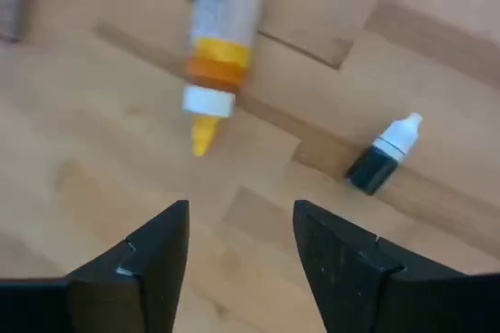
Which side of the fingers is the bottle near (381, 157) on, and how far over?
A) 7.7 cm left
B) 7.7 cm right
Answer: B
Which side of the fingers is the white cap near (208, 102) on, and how far over?
Answer: 1.7 cm left
In the wrist-mounted camera's picture, how far above or below the tool's aim does the bottle near (381, 157) appear?
Answer: 0.4 cm up
In the wrist camera's image, what's the vertical gap between the white cap near (208, 102) and the gripper's pointing direction?
A) 3.0 cm down
B) 3.0 cm up
Answer: B
Along the gripper's forward direction, how far do the fingertips have left to the bottle near (381, 157)?
A) 5.8 cm
B) 3.5 cm
Answer: A
